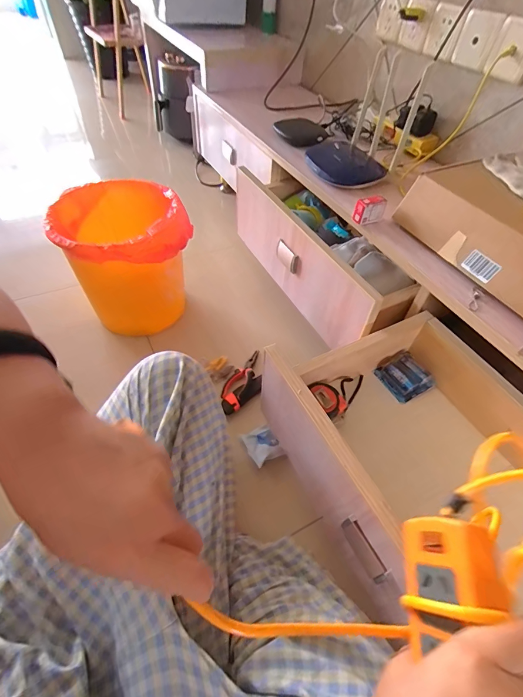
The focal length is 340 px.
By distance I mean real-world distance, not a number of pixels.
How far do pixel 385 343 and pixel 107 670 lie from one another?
1.819 ft

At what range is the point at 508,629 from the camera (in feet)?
0.643

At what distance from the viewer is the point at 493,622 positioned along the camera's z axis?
0.661 ft

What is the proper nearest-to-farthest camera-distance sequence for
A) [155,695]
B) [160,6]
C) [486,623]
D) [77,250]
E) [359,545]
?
[486,623]
[155,695]
[359,545]
[77,250]
[160,6]

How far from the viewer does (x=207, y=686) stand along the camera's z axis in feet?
1.010

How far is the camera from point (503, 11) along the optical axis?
2.031ft

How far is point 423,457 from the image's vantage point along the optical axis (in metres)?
0.536

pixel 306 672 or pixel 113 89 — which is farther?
pixel 113 89

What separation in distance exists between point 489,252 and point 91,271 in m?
0.693

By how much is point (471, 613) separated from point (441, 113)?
3.120 feet

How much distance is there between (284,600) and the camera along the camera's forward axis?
401 mm

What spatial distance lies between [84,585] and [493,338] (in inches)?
23.64

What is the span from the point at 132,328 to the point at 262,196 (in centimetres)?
42.8

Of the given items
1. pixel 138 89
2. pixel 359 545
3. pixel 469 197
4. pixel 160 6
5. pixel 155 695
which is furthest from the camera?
pixel 138 89

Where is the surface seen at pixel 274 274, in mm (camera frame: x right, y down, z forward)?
(31, -181, 825)

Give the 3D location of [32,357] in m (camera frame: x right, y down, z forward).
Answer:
(-0.150, 0.006, 0.221)

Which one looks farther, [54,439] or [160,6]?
[160,6]

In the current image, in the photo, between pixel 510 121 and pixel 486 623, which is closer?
pixel 486 623

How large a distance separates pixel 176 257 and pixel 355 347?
40.8 cm

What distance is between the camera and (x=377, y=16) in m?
0.846

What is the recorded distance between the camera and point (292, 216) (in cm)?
68.9

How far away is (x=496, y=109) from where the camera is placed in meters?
0.685

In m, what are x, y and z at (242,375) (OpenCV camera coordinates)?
(-0.042, 0.062, 0.761)
